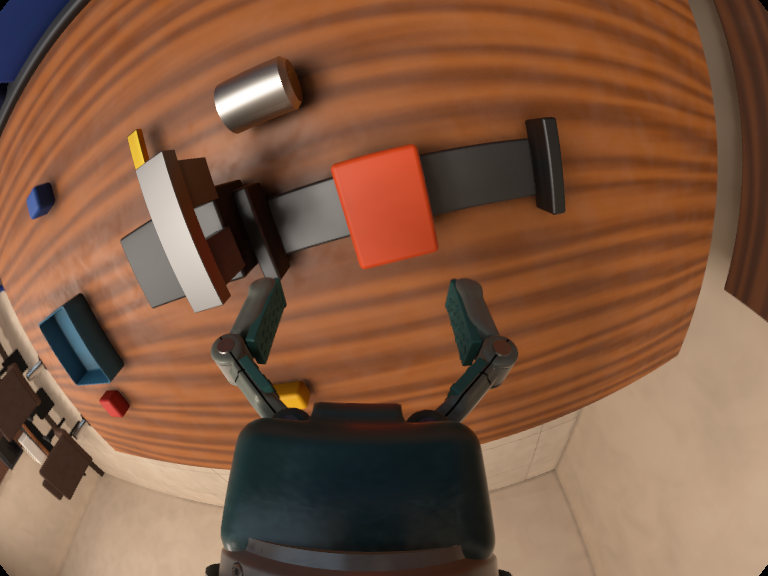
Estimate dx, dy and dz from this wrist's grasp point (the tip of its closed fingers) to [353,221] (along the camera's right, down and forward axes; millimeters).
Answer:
(-13, -47, 72)

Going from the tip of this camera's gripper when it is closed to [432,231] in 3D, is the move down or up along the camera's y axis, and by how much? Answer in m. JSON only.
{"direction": "up", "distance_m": 0.041}

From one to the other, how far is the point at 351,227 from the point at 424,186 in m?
0.058

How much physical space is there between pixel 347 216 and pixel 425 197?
0.180ft

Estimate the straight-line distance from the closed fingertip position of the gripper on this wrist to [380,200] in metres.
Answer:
0.089

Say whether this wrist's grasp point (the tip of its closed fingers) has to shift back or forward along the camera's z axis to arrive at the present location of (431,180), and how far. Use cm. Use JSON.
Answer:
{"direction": "forward", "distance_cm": 11.3}

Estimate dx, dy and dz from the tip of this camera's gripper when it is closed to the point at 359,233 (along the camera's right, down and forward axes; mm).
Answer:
(-9, -39, 76)

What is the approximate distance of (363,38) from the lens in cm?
18.0

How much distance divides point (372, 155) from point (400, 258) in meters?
0.076

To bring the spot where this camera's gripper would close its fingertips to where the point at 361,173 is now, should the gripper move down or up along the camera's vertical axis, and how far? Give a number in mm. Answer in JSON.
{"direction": "up", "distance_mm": 76}

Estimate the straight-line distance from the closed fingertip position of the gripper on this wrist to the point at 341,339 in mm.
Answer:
208

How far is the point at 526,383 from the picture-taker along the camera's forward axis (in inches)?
14.45

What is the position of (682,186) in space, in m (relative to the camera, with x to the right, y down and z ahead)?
(0.437, -0.149, 0.232)

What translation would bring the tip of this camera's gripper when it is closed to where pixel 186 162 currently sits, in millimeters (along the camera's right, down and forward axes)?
(-123, -85, 25)

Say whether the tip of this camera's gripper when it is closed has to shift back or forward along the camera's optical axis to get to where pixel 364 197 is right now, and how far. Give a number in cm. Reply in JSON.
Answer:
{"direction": "forward", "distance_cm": 6.5}

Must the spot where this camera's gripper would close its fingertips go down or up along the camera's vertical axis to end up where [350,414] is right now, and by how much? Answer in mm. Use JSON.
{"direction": "down", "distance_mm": 28}

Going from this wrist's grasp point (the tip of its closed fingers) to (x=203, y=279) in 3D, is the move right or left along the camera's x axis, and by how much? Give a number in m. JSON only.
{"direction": "left", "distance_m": 0.102}

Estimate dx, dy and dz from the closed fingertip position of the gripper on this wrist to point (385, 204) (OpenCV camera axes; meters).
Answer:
(0.009, -0.057, 0.067)

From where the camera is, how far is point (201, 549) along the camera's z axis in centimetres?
195.4

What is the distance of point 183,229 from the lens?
0.136 metres
